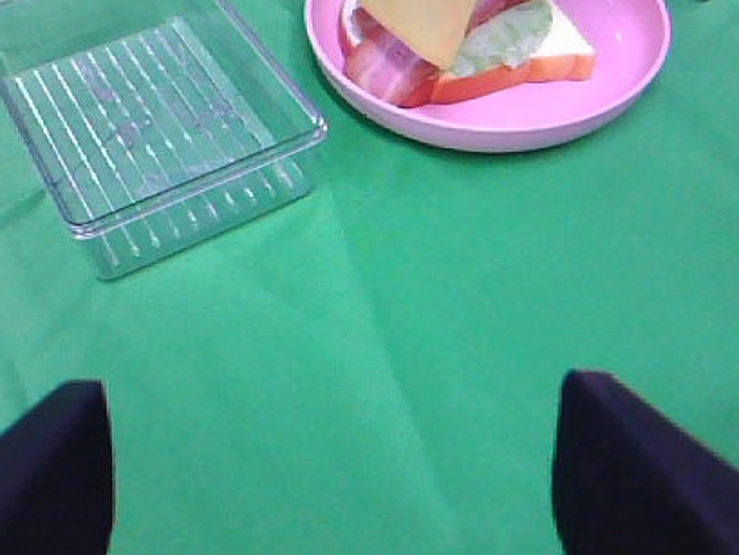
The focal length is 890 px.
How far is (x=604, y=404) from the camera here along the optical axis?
10.9 cm

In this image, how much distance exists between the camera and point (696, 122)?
1.665ft

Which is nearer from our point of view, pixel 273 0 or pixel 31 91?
pixel 31 91

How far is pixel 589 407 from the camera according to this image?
0.11 meters

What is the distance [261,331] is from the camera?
1.373 ft

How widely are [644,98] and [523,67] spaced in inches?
2.94

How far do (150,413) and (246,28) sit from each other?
8.34 inches

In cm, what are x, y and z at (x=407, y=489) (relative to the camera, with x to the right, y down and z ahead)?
(1.5, 8.7, 37.8)

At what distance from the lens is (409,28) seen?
46.2 centimetres

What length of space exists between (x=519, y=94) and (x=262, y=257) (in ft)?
0.60

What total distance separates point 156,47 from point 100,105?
0.06 m

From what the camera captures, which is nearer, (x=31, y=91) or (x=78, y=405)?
(x=78, y=405)

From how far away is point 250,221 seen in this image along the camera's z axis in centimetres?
45.7

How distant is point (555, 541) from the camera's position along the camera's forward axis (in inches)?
14.52

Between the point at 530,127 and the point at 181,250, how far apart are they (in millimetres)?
190

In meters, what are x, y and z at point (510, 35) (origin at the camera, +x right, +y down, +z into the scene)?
(0.081, -0.139, 0.506)

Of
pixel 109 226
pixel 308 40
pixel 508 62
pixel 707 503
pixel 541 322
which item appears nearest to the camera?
pixel 707 503

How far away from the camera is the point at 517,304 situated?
43.2 cm

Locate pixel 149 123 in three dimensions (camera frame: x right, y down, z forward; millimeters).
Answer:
(-125, -87, 496)

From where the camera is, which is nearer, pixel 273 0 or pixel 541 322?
pixel 541 322

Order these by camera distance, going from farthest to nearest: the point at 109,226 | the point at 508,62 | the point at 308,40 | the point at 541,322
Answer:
1. the point at 308,40
2. the point at 508,62
3. the point at 541,322
4. the point at 109,226

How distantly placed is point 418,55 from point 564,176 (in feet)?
0.34

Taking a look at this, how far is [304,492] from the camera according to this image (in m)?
0.38
